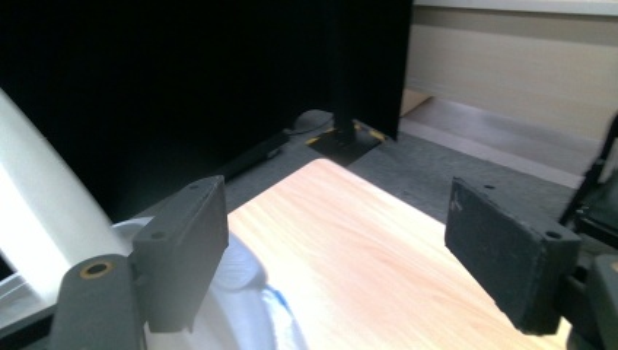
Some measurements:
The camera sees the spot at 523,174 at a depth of 1.4 meters.
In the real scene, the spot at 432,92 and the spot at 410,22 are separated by 0.6 meters, point to point.
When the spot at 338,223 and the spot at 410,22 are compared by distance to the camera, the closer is the spot at 338,223.
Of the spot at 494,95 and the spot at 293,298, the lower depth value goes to the spot at 293,298.
